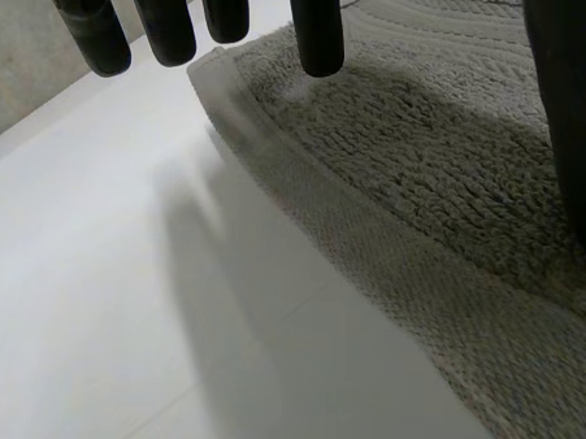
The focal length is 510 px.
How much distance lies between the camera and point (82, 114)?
440mm

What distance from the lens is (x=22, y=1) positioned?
1.761ft

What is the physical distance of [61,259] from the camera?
25.3cm

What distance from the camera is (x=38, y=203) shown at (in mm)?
330

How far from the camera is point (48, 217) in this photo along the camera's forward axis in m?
0.301

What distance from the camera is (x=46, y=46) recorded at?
56.2 centimetres
